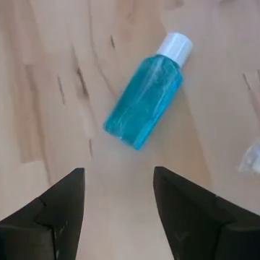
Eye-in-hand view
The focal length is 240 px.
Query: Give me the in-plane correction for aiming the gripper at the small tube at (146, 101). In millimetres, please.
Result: Aligning the claw with the small tube at (146, 101) in the gripper's own frame takes 23 mm right and 18 mm up.
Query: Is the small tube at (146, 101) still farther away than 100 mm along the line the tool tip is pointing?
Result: no
